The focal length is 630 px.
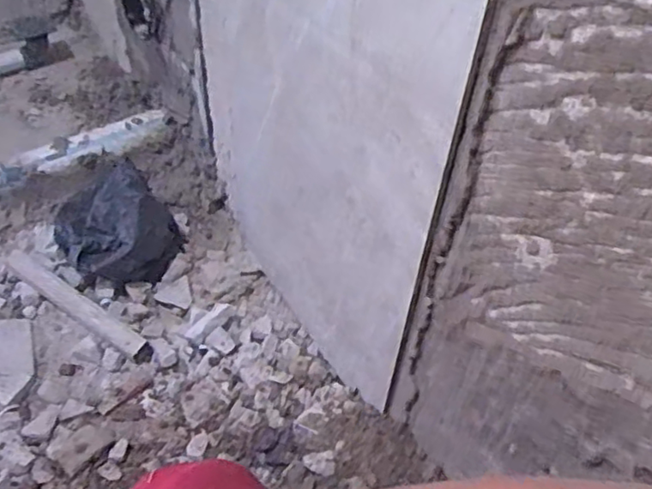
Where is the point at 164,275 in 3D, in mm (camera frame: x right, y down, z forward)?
(-310, 60, 1188)

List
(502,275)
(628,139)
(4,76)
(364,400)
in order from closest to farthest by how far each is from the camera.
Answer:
1. (628,139)
2. (502,275)
3. (364,400)
4. (4,76)

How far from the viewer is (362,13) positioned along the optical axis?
0.592 m

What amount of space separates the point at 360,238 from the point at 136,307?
0.556 m

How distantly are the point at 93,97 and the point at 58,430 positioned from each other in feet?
3.286

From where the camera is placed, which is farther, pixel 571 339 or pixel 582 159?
pixel 571 339

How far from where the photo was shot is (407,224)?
0.667 meters

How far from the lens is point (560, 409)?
22.88 inches

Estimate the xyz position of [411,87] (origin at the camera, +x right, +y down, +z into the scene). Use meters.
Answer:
(0.077, -0.142, 0.578)

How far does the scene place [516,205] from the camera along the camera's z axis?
53.8 centimetres

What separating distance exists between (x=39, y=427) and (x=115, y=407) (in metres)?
0.123

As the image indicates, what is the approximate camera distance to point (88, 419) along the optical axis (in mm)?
994

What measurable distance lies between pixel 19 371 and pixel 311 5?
31.96 inches

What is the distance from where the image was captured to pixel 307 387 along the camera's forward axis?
1.011 m

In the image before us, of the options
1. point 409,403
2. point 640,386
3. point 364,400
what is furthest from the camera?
point 364,400

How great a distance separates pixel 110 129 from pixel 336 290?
760 millimetres

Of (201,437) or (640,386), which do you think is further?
(201,437)

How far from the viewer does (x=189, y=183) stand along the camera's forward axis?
1.363 m

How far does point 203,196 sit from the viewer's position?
133.8 centimetres

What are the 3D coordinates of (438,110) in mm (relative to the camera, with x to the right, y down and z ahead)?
(98, -117, 555)

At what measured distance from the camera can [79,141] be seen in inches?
54.31

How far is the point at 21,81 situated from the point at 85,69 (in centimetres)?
19.0

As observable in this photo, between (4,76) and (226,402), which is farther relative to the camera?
(4,76)
